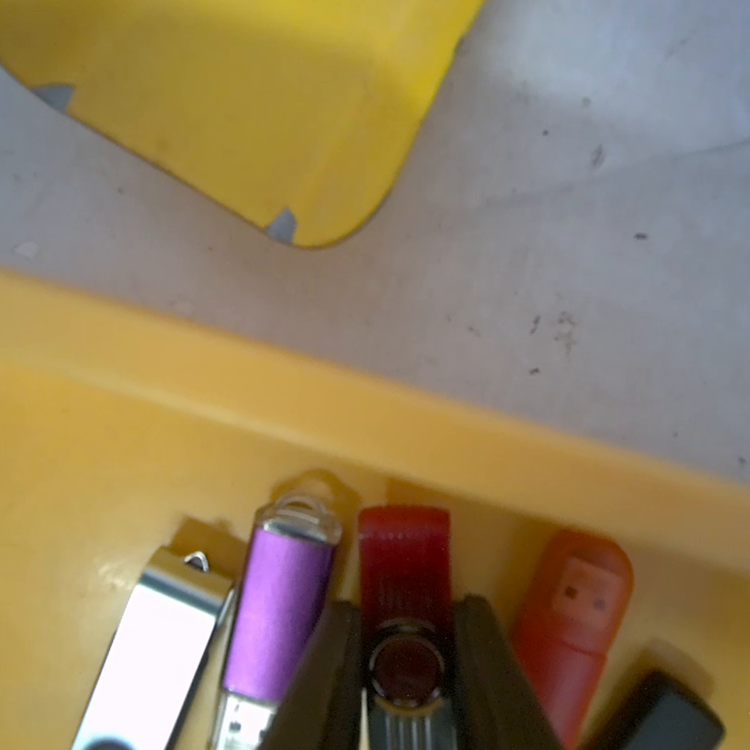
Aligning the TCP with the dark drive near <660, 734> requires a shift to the right.
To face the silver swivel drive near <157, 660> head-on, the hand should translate 5 centimetres to the left and 1 centimetre down.
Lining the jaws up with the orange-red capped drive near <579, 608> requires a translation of 3 centimetres to the right and 0 centimetres up.
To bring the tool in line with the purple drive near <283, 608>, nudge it left.
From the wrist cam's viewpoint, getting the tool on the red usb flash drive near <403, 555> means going up.
